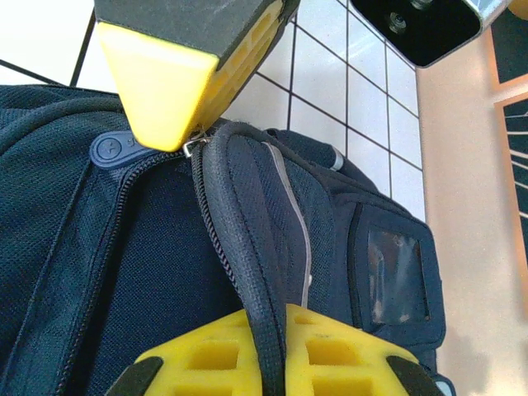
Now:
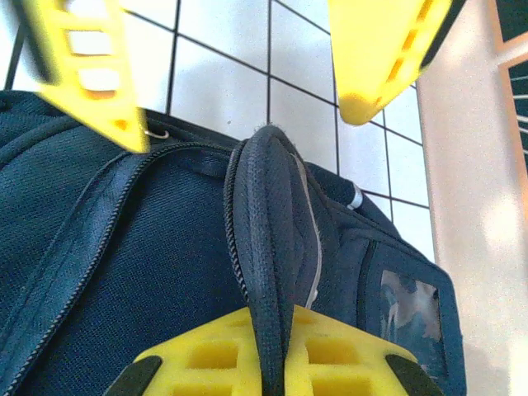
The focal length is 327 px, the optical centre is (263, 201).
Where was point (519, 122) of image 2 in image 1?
[511, 156]
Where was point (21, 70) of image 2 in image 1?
[83, 66]
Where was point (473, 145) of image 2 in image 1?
[469, 174]
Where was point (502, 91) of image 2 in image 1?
[496, 126]
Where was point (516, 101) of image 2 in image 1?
[509, 136]
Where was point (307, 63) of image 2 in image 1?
[323, 85]
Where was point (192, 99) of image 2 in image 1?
hidden
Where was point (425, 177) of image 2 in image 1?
[423, 200]
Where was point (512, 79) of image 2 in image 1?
[507, 117]
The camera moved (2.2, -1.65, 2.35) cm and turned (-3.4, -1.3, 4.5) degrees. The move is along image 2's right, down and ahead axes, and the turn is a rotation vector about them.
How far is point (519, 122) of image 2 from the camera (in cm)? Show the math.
Match in image 1: (511, 156)
Lens distortion: small
Without the rotation = (511, 156) rotated by (3.4, 1.3, -4.5) degrees = (521, 115)
Shift in y = 115 - 122 = -7 px, too small to triangulate
Depth ~ 44.4 cm
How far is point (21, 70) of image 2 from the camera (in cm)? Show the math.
Match in image 1: (83, 66)
Lens distortion: small
Without the rotation = (83, 66) rotated by (3.4, 1.3, -4.5) degrees = (77, 59)
Shift in x = 77 - 21 = 56 px
Pixels from centre = 77 - 263 = -186 px
Depth = (focal length * move right - pixels from centre * move ahead) / shift = (327 * 2.2 - (-186) * 2.35) / 56 = (719.4 - (-437.1)) / 56 = 1156.5 / 56 = 20.7 cm
